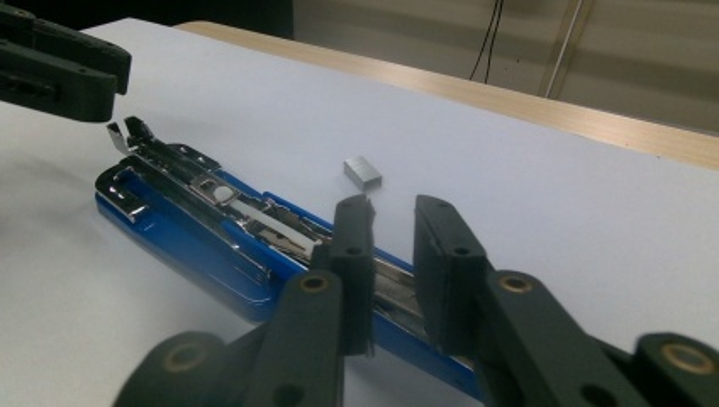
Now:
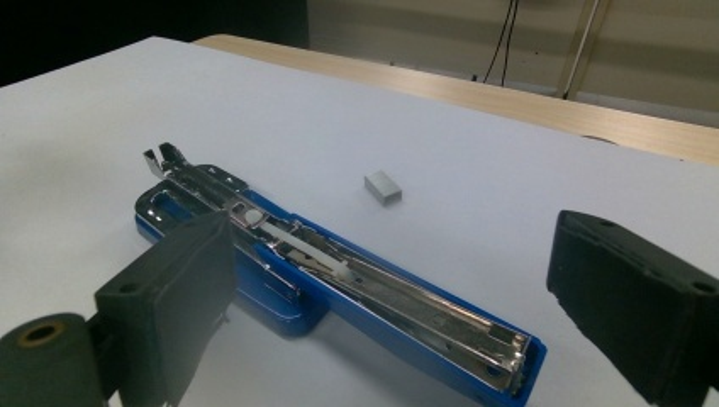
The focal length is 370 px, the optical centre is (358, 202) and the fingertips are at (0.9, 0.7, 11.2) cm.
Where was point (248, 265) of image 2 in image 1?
[216, 245]
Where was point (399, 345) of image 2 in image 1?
[383, 331]
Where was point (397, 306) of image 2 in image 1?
[373, 286]
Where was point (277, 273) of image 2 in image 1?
[246, 254]
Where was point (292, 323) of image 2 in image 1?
[261, 306]
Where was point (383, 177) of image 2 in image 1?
[363, 163]
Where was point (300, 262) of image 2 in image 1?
[272, 241]
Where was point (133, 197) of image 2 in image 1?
[95, 174]
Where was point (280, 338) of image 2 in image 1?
[248, 323]
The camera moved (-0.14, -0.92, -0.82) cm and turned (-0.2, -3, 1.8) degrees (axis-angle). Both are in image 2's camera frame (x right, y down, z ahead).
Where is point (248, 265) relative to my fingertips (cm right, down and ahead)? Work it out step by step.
Match in image 1: (216, 245)
Lens distortion: small
Without the rotation = (216, 245) rotated by (0.2, 3, -1.8) degrees = (239, 247)
Shift in y = 247 - 265 = -18 px
Pixels from centre = 247 - 202 = 45 px
Depth = (focal length · move down - pixels from centre · move ahead) / shift = (370 · (-0.92) - 45 · (-0.82)) / (-18) = (-340.4 - (-36.9)) / (-18) = -303.5 / (-18) = 16.9 cm
Right of the camera = (x - centre x) · depth / focal length = (248 - 358) · 16.9 / 370 = -5.0 cm
Down from the camera = (y - centre y) · depth / focal length = (265 - 202) · 16.9 / 370 = 2.9 cm
Offset = (right, down, depth) - fingertips = (-5.0, 2.9, 16.9) - (0.9, 0.7, 11.2) = (-5.9, 2.2, 5.7) cm
Between the fingers? no
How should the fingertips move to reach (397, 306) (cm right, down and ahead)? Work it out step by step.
Match in image 1: (373, 286)
Lens distortion: small
Without the rotation = (373, 286) rotated by (0.2, 3, -1.8) degrees = (395, 284)
Shift in y = 284 - 306 = -22 px
Pixels from centre = 284 - 202 = 82 px
Depth = (focal length · move down - pixels from centre · move ahead) / shift = (370 · (-0.92) - 82 · (-0.82)) / (-22) = (-340.4 - (-67.24)) / (-22) = -273.16 / (-22) = 12.4 cm
Right of the camera = (x - centre x) · depth / focal length = (397 - 358) · 12.4 / 370 = 1.3 cm
Down from the camera = (y - centre y) · depth / focal length = (306 - 202) · 12.4 / 370 = 3.5 cm
Offset = (right, down, depth) - fingertips = (1.3, 3.5, 12.4) - (0.9, 0.7, 11.2) = (0.4, 2.8, 1.2) cm
Between the fingers? no
